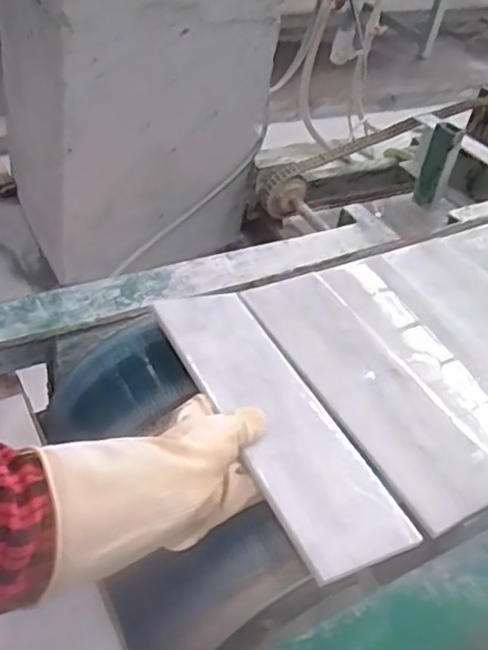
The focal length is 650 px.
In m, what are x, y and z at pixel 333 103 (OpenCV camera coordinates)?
(0.388, -0.963, 2.738)

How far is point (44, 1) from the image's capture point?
1314 millimetres

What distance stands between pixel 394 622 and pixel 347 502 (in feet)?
0.29

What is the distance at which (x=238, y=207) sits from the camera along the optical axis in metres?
1.76

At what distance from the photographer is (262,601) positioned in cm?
51.7

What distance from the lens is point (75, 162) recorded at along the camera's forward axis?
1516mm

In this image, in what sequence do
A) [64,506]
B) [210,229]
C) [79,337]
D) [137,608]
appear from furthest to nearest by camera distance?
[210,229] > [79,337] > [137,608] > [64,506]

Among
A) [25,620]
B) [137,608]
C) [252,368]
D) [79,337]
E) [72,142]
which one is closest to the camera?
[137,608]

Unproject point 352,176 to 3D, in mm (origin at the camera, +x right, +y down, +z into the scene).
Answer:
(365, -503, 2164)

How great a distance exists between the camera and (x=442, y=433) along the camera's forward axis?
61.4cm

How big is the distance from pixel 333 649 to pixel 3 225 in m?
1.69

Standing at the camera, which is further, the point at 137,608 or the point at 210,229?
the point at 210,229

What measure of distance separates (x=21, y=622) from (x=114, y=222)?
0.93 meters

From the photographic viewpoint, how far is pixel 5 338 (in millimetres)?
663

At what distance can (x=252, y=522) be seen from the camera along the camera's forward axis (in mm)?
533

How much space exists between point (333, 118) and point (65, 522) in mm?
2588

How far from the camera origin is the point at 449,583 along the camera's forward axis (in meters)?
0.55

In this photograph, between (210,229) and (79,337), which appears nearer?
(79,337)

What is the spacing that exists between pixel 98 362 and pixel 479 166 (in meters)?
1.08

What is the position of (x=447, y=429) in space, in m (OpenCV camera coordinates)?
(0.183, 0.092, 0.616)

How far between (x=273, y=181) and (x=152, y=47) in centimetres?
47.9

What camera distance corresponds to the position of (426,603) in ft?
1.75

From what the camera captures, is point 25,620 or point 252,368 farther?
point 25,620
